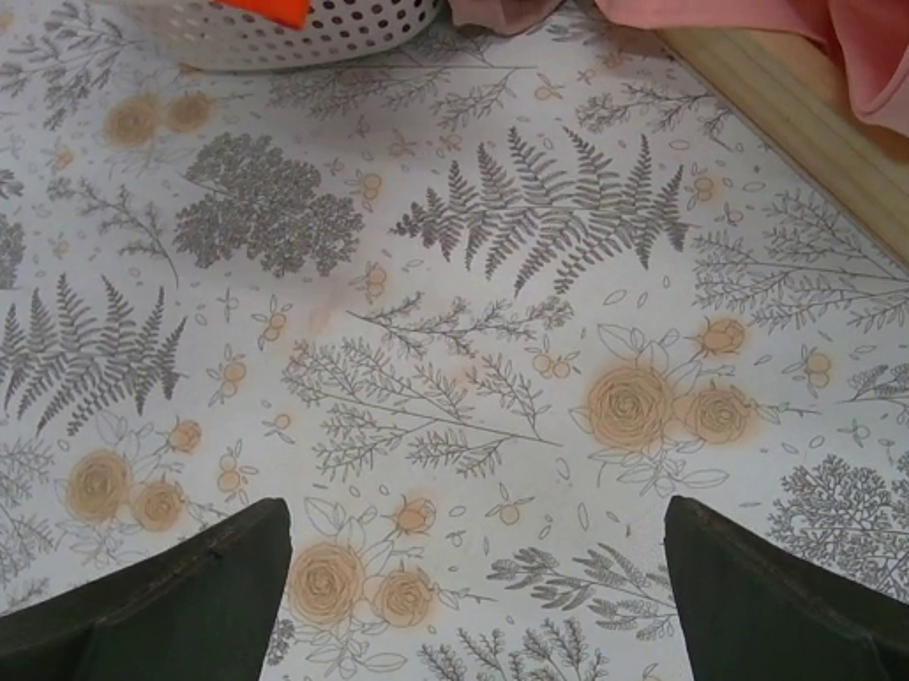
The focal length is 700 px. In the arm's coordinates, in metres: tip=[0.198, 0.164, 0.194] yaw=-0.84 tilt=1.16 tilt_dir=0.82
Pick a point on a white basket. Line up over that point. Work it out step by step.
White basket: pixel (205, 34)
Going straight down, the gripper lands at: (562, 573)
Error right in the picture ≈ -0.185 m
Error up in the picture ≈ 0.294 m
Picture right, in the arm's axes = (cos(yaw), sin(yaw)) = (cos(-0.84), sin(-0.84)) = (0.667, -0.745)
Picture up, in the arm's axes = (-sin(yaw), cos(yaw)) = (0.745, 0.667)
Move = error right × picture right + error up × picture up = -0.185 × (0.667, -0.745) + 0.294 × (0.745, 0.667) = (0.096, 0.334) m
New position = tip + move = (0.198, 0.164) + (0.096, 0.334) = (0.294, 0.498) m
Distance to move = √(0.096² + 0.334²) = 0.348 m
Lined up already (within 0.02 m)? 0.348 ≥ 0.02, so no
